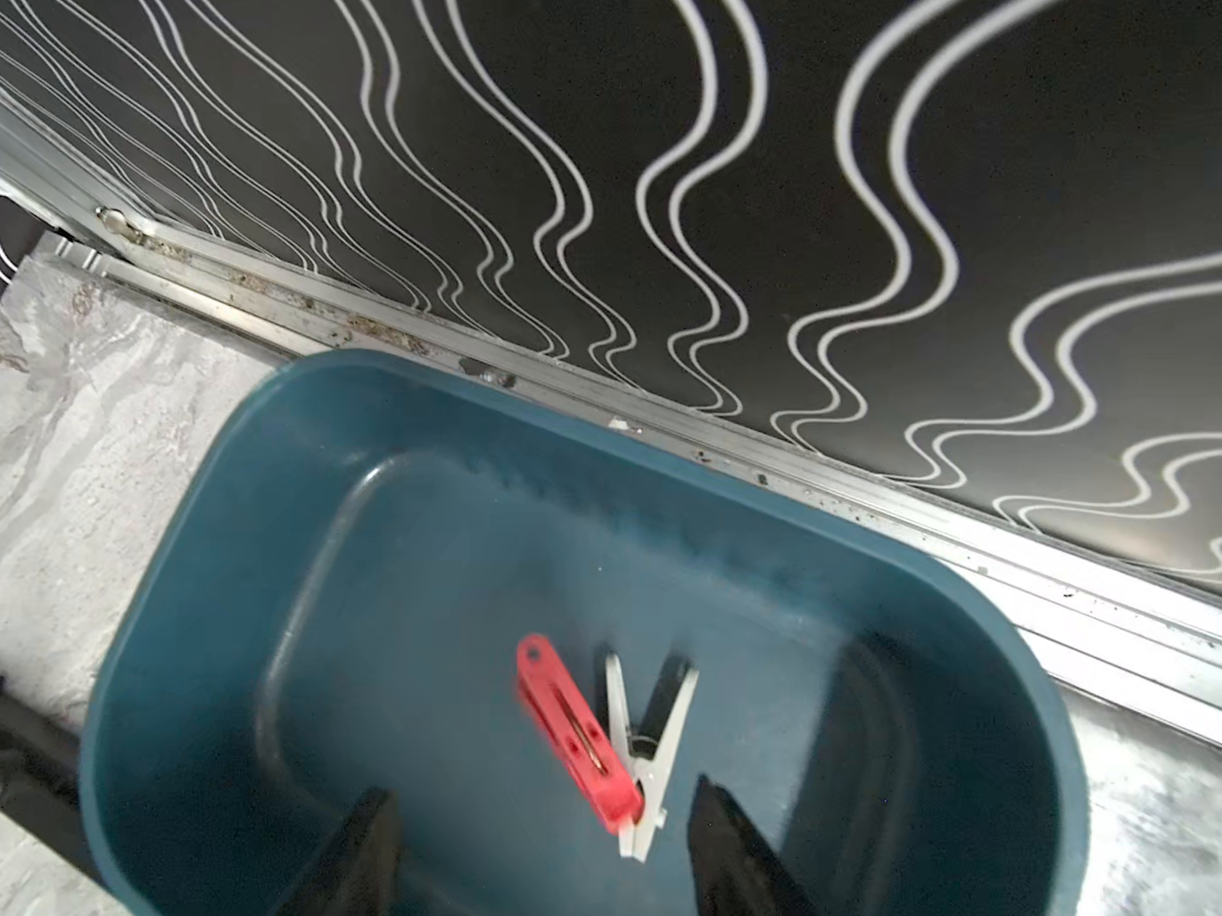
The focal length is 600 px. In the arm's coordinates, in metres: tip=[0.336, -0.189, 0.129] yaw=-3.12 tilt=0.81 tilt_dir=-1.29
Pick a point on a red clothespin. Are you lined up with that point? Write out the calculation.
Red clothespin: pixel (576, 735)
Going straight down, the gripper lands at: (638, 761)
Error right in the picture ≈ -0.019 m
Error up in the picture ≈ 0.007 m
Picture right, in the arm's axes = (cos(yaw), sin(yaw)) = (cos(-3.12), sin(-3.12)) = (-1.000, -0.022)
Picture up, in the arm's axes = (-sin(yaw), cos(yaw)) = (0.022, -1.000)
Move = error right · picture right + error up · picture up = -0.019 · (-1.000, -0.022) + 0.007 · (0.022, -1.000) = (0.019, -0.007) m
New position = tip + move = (0.336, -0.189) + (0.019, -0.007) = (0.355, -0.196) m
Distance to move = √(0.019² + (-0.007)²) = 0.02025 m
Lined up (within 0.02 m)? 0.02025 ≥ 0.02, so no
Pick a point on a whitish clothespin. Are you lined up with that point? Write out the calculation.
Whitish clothespin: pixel (667, 748)
Going straight down, the gripper lands at: (638, 761)
Error right in the picture ≈ 0.009 m
Error up in the picture ≈ 0.003 m
Picture right, in the arm's axes = (cos(yaw), sin(yaw)) = (cos(-3.12), sin(-3.12)) = (-1.000, -0.022)
Picture up, in the arm's axes = (-sin(yaw), cos(yaw)) = (0.022, -1.000)
Move = error right · picture right + error up · picture up = 0.009 · (-1.000, -0.022) + 0.003 · (0.022, -1.000) = (-0.009, -0.003) m
New position = tip + move = (0.336, -0.189) + (-0.009, -0.003) = (0.327, -0.192) m
Distance to move = √((-0.009)² + (-0.003)²) = 0.009 m
Lined up (within 0.02 m)? 0.009 < 0.02, so yes
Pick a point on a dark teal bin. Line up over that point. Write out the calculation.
Dark teal bin: pixel (237, 479)
Going straight down, the gripper lands at: (638, 761)
Error right in the picture ≈ -0.129 m
Error up in the picture ≈ 0.084 m
Picture right, in the arm's axes = (cos(yaw), sin(yaw)) = (cos(-3.12), sin(-3.12)) = (-1.000, -0.022)
Picture up, in the arm's axes = (-sin(yaw), cos(yaw)) = (0.022, -1.000)
Move = error right · picture right + error up · picture up = -0.129 · (-1.000, -0.022) + 0.084 · (0.022, -1.000) = (0.131, -0.081) m
New position = tip + move = (0.336, -0.189) + (0.131, -0.081) = (0.467, -0.270) m
Distance to move = √(0.131² + (-0.081)²) = 0.154 m
Lined up already (within 0.02 m)? 0.154 ≥ 0.02, so no
